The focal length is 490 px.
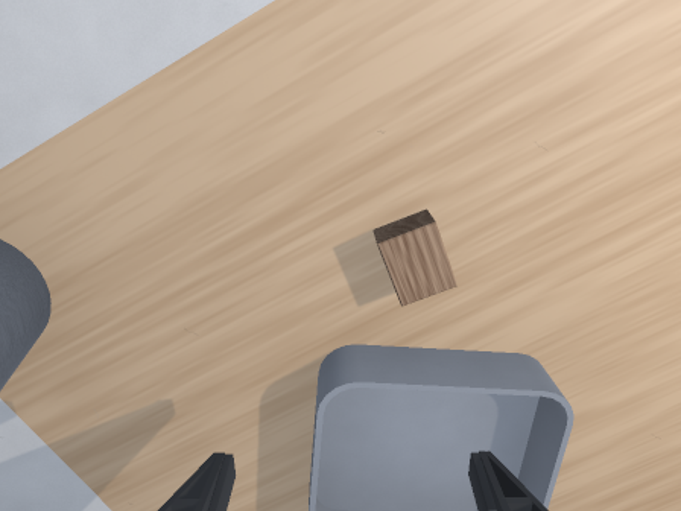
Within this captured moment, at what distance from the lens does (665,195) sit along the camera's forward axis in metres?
0.222

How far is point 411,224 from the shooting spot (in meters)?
0.211

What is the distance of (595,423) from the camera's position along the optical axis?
0.876 feet

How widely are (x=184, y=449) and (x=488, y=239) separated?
7.55 inches

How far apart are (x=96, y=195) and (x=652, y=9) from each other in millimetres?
243

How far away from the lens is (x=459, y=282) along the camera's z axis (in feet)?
0.770

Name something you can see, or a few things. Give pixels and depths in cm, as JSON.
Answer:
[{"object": "tray", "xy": [426, 441], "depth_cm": 26.4}, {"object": "block", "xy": [415, 257], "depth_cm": 20.7}]

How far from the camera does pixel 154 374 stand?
24.9 cm

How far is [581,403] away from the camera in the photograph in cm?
26.2

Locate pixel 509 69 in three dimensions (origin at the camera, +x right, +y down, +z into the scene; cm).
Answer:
(7.0, -7.7, 20.1)

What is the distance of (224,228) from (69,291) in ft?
0.260

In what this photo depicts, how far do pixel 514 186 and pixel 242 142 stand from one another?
0.121 meters

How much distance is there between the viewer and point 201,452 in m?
0.267

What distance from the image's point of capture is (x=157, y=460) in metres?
0.268

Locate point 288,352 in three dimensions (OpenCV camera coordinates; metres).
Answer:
(-0.026, 0.048, 0.246)

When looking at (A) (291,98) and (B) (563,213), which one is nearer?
(A) (291,98)

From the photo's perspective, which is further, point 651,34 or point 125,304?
point 125,304
